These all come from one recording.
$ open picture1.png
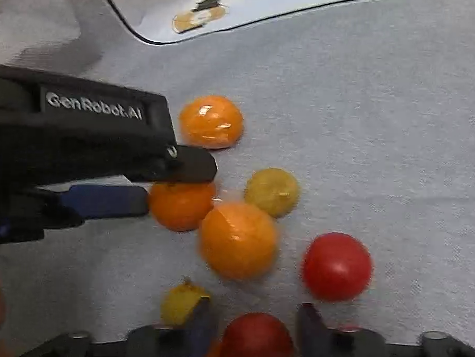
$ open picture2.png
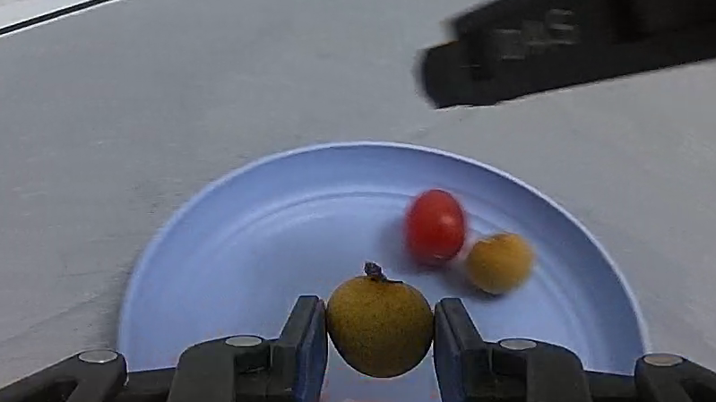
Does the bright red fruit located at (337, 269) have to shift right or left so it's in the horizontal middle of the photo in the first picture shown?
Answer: left
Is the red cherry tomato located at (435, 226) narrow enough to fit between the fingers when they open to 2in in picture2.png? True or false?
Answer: true
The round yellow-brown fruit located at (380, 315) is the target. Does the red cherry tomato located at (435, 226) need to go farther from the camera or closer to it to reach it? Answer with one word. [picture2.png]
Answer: closer
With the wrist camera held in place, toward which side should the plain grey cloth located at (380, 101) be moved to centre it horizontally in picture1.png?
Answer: left
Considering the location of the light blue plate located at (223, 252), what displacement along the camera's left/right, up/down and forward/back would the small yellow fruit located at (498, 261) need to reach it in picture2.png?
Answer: left by 4.5in / up by 0.1in / back by 0.1in
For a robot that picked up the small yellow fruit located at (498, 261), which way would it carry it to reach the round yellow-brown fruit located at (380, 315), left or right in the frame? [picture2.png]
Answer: left
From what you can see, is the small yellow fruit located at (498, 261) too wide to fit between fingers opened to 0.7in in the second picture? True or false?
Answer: true
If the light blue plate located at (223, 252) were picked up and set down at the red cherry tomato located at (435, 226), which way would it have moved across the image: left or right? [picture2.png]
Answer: right
